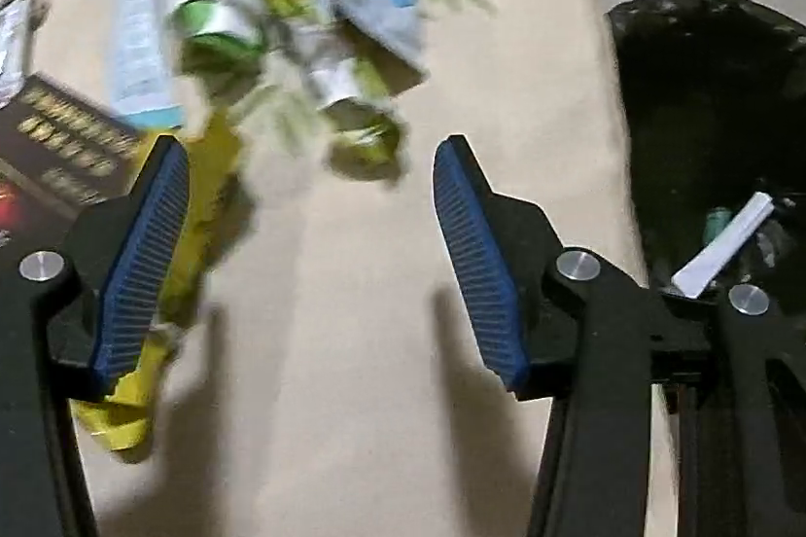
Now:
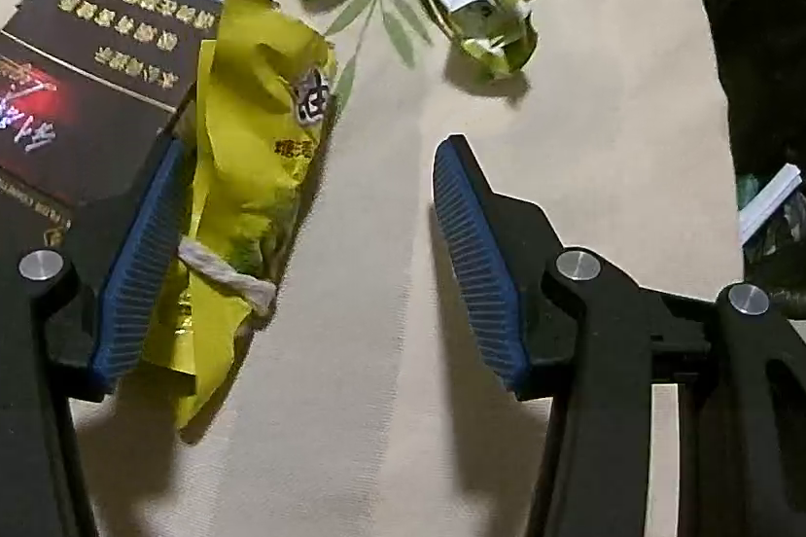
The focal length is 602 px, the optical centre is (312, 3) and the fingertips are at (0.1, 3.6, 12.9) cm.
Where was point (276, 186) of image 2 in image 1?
[182, 272]
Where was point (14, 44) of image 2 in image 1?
out of view
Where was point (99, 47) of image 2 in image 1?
[48, 168]
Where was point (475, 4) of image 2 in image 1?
[343, 101]
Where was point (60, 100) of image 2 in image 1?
[15, 210]
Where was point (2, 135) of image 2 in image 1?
out of view
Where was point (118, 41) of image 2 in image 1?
[63, 163]
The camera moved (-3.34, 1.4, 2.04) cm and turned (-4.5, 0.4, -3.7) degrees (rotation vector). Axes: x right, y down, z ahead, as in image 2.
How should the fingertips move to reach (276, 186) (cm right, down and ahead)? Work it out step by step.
In image 1: (182, 272)
Lens distortion: too large to triangulate
Depth ≈ 11.2 cm
Right of the camera = (x - centre x) · depth / focal length = (276 - 312) · 11.2 / 602 = -0.7 cm
Down from the camera = (y - centre y) · depth / focal length = (186 - 3) · 11.2 / 602 = 3.4 cm
From the fingertips = (right, down, depth) - fingertips = (-0.7, 3.4, 11.2) - (0.1, 3.6, 12.9) = (-0.8, -0.2, -1.7) cm
If I closed now, would that point be between the fingertips? yes
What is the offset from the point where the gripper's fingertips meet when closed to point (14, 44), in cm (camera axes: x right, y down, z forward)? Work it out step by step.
In image 1: out of view, so can't triangulate
Depth ≈ 13.4 cm
Right of the camera ≈ -7.3 cm
Down from the camera ≈ 1.0 cm
From the fingertips = (right, down, depth) - fingertips = (-7.3, 1.0, 13.4) - (0.1, 3.6, 12.9) = (-7.4, -2.6, 0.5) cm
If I closed now, would that point be between the fingertips? no
